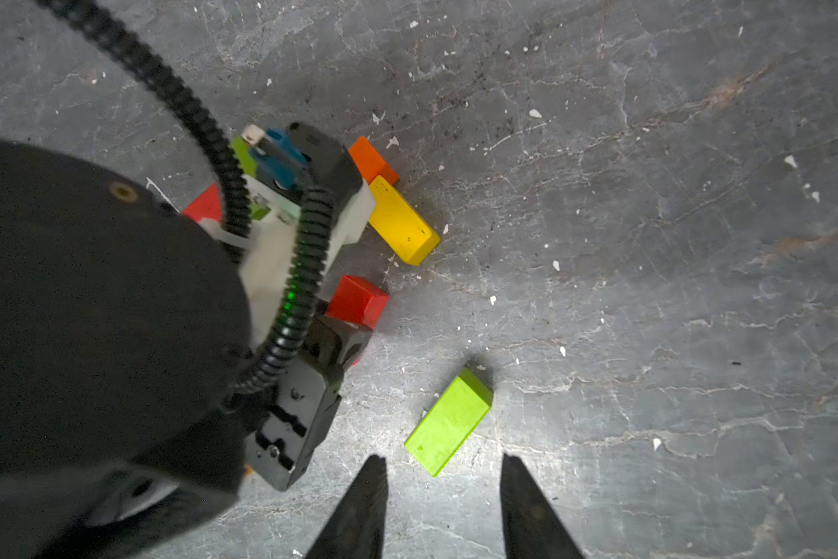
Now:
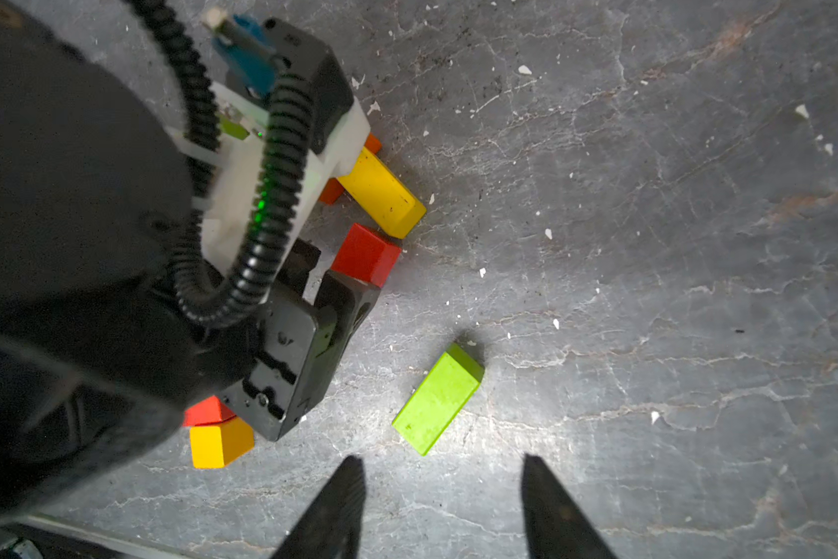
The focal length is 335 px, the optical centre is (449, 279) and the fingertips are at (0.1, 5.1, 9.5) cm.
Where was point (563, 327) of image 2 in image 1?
[569, 355]
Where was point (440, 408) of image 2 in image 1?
[452, 431]
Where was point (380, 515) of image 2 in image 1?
[388, 535]
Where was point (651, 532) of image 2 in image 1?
[653, 558]
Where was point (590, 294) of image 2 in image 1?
[595, 324]
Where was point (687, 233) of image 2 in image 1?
[686, 269]
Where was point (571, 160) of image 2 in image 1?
[578, 197]
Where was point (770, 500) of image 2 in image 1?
[768, 528]
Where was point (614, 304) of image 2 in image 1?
[618, 334]
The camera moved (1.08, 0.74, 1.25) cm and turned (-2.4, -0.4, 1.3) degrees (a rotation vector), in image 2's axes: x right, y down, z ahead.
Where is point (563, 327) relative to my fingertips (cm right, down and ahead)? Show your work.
In image 1: (569, 355)
Lens distortion: small, but non-square pixels can throw off triangulation
Depth ≈ 22.3 cm
Right of the camera ≈ 7.6 cm
Down from the camera ≈ 3.0 cm
Offset = (right, down, depth) - fingertips = (7.6, 3.0, 22.3) - (0.1, 5.1, 9.5) = (7.5, -2.1, 12.8) cm
Between the fingers? no
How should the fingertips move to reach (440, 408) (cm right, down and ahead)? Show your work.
In image 1: (452, 431)
Lens distortion: small
Corrected for the turn = (452, 431) rotated by (2.4, 0.4, -1.3) degrees = (457, 414)
Disparity in x = 457 - 440 = 17 px
Pixels from centre = 457 - 449 = 8 px
Depth = (focal length * move right - pixels from centre * move ahead) / disparity = (335 * 1.08 - 8 * 1.25) / 17 = (361.8 - 10) / 17 = 351.8 / 17 = 20.7 cm
Right of the camera ≈ -0.6 cm
Down from the camera ≈ 7.4 cm
Offset = (right, down, depth) - fingertips = (-0.6, 7.4, 20.7) - (0.1, 5.1, 9.5) = (-0.7, 2.3, 11.2) cm
Between the fingers? no
